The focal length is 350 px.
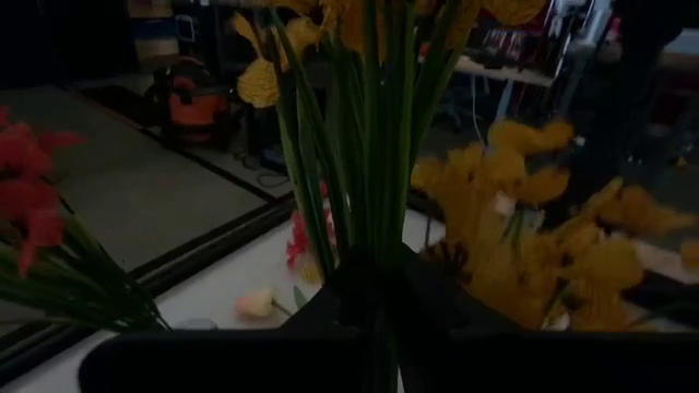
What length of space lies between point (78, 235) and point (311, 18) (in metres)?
0.162

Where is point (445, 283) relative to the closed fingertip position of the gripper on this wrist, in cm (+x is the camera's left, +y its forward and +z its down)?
(-1.0, -3.3, -0.1)

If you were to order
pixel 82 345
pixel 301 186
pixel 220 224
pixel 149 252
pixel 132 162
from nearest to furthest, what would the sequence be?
pixel 301 186 < pixel 82 345 < pixel 149 252 < pixel 220 224 < pixel 132 162

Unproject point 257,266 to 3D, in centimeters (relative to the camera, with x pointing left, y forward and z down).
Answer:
(12.8, 47.6, 9.1)

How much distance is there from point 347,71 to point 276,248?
445 millimetres

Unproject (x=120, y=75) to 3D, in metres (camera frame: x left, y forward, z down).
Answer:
(2.601, 3.936, -1.391)

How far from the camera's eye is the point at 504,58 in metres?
2.592

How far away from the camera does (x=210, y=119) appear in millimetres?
2736

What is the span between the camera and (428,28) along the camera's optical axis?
89 millimetres

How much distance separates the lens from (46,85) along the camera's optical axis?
3704 millimetres

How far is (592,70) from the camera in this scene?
2.123m

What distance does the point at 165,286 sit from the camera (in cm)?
42.5

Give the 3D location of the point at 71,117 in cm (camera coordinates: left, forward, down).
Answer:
(267.3, 333.3, -78.4)

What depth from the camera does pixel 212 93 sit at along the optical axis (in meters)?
2.662

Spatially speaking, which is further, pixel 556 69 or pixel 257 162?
pixel 257 162

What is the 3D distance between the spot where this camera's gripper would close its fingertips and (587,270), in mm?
80

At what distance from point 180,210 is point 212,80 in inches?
45.07

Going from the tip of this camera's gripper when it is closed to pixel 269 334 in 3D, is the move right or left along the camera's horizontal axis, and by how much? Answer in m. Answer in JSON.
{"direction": "left", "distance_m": 0.018}

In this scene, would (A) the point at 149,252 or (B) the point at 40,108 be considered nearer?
(A) the point at 149,252

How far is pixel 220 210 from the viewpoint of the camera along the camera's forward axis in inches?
85.58

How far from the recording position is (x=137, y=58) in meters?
3.968

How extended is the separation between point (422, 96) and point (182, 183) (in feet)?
8.562

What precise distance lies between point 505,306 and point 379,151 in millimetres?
79

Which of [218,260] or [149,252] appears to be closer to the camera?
[218,260]

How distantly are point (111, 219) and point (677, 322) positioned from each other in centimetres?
239.1

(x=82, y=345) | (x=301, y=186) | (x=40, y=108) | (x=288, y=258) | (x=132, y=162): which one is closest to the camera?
(x=301, y=186)

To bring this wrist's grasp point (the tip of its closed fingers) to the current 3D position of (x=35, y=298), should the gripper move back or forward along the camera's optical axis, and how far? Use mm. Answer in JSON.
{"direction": "forward", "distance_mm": 56}
